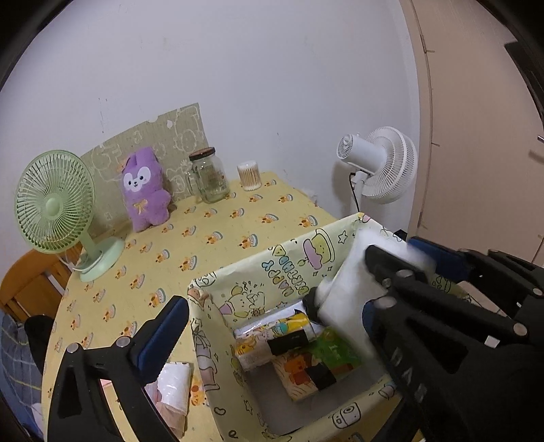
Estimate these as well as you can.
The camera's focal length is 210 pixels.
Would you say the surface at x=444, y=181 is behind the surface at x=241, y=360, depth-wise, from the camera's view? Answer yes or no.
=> yes
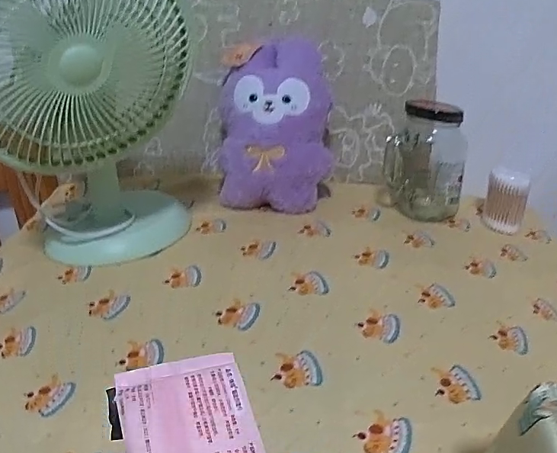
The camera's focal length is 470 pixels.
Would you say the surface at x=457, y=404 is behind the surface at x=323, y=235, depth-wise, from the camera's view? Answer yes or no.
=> no
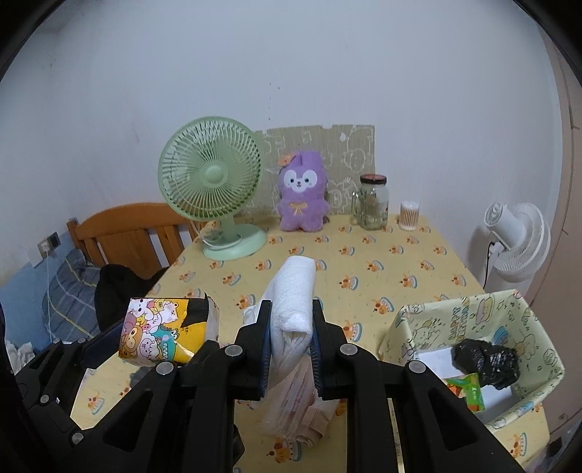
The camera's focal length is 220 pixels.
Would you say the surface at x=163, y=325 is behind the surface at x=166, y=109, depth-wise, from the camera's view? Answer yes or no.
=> no
